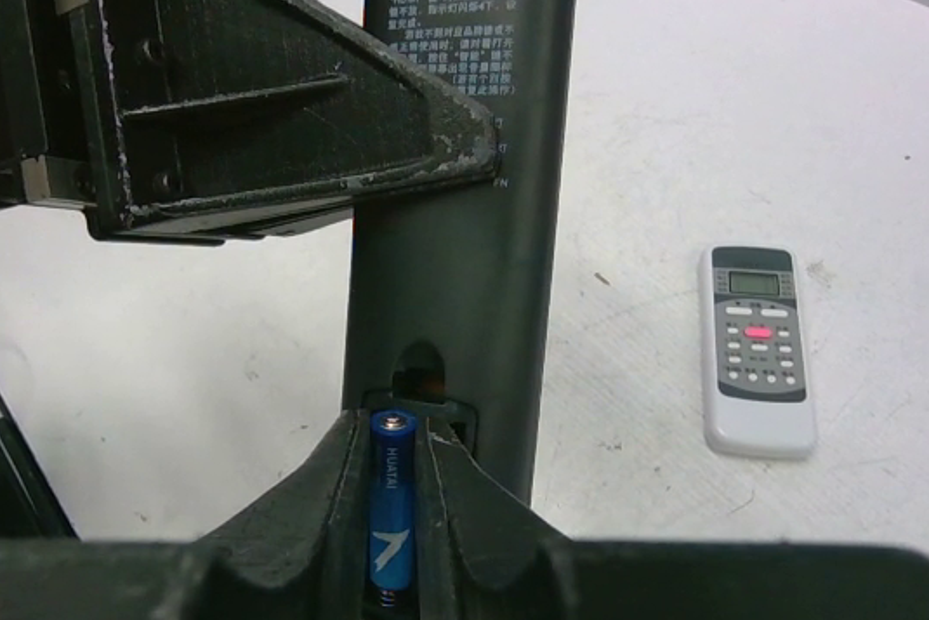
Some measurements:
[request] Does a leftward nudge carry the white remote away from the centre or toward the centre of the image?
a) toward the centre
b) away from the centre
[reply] a
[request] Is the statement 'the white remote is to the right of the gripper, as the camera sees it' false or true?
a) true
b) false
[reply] a
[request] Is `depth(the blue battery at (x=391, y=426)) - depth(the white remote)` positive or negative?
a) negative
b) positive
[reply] a
